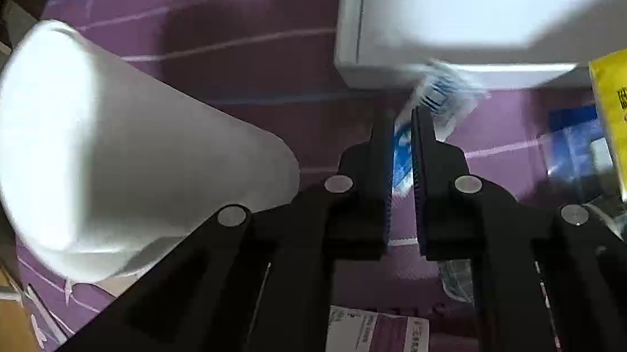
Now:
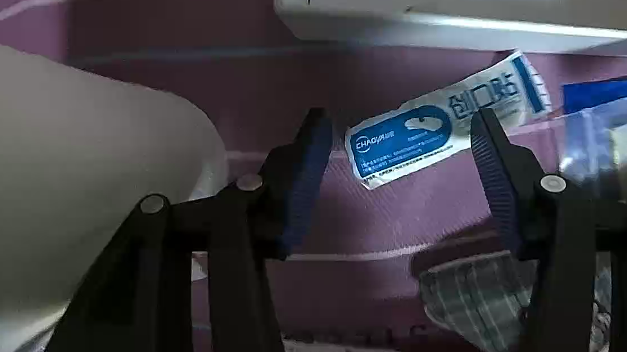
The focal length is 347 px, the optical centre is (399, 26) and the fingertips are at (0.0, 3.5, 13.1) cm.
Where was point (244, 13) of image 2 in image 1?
[307, 70]
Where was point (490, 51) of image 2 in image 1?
[497, 88]
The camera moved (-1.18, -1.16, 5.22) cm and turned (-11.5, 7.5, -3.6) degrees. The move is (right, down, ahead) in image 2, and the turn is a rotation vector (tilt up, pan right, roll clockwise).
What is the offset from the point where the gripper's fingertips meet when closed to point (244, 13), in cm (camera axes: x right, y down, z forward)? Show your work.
Match in image 1: (307, 70)
Lens distortion: too large to triangulate
Depth ≈ 13.6 cm
Right of the camera ≈ -6.5 cm
Down from the camera ≈ -0.6 cm
From the fingertips = (right, down, depth) - fingertips = (-6.5, -0.6, 13.6) - (0.0, 3.5, 13.1) = (-6.5, -4.1, 0.5) cm
Between the fingers? no
